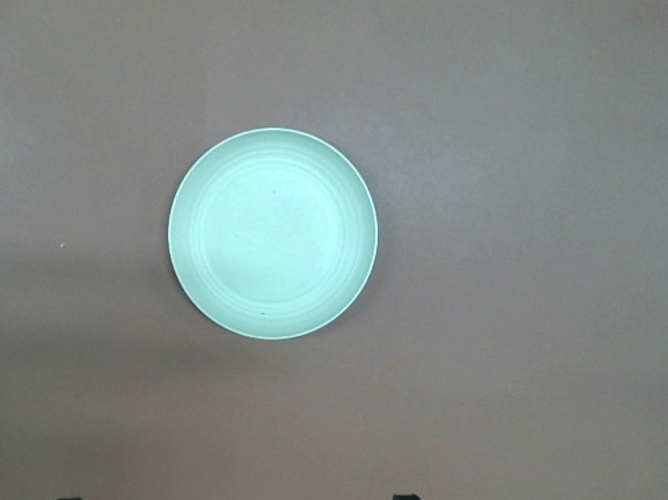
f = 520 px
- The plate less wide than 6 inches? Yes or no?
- No
